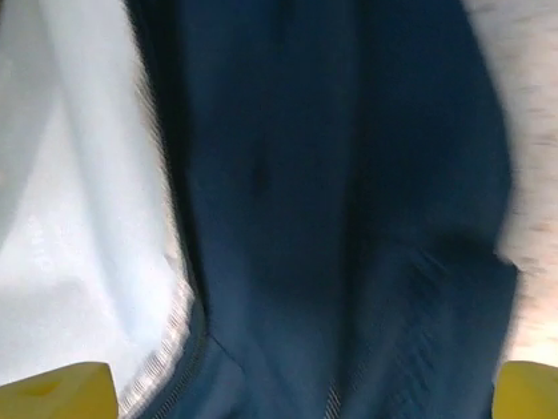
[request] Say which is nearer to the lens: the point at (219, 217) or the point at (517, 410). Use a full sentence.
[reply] In the comparison between the point at (219, 217) and the point at (517, 410), the closer to the camera is the point at (517, 410).
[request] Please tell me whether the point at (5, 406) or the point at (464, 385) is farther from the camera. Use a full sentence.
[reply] Between the point at (5, 406) and the point at (464, 385), the object deeper in the scene is the point at (464, 385).
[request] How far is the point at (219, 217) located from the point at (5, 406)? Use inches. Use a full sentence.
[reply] The estimated distance from the point at (5, 406) to the point at (219, 217) is 3.9 in.
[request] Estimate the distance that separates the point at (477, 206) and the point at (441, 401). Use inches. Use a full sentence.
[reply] The point at (441, 401) lies at a distance from the point at (477, 206) of about 2.4 in.
